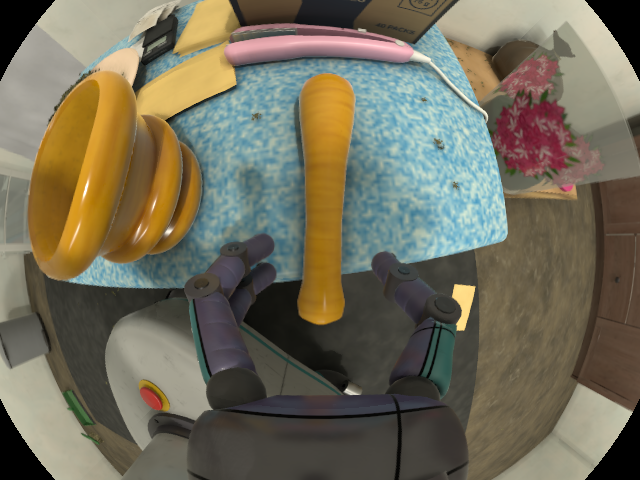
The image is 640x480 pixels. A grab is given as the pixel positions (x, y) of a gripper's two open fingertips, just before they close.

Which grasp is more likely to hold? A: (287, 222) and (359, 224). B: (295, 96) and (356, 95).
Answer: A

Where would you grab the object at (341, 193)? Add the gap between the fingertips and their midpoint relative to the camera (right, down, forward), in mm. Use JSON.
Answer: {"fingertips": [[288, 196], [359, 197]], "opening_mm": 45, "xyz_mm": [3, -27, 131]}

